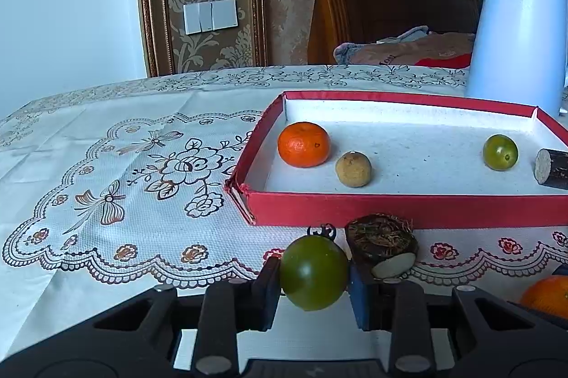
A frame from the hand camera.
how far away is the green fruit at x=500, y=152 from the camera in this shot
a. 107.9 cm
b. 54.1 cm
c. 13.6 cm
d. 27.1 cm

d

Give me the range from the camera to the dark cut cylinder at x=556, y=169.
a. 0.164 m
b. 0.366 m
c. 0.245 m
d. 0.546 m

c

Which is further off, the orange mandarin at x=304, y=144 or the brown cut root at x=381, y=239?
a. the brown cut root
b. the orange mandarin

b

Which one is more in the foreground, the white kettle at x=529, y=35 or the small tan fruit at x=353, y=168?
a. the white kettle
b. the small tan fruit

b

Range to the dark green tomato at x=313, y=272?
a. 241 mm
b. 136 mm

b

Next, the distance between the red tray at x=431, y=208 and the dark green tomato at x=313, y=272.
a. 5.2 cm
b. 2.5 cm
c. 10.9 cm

c

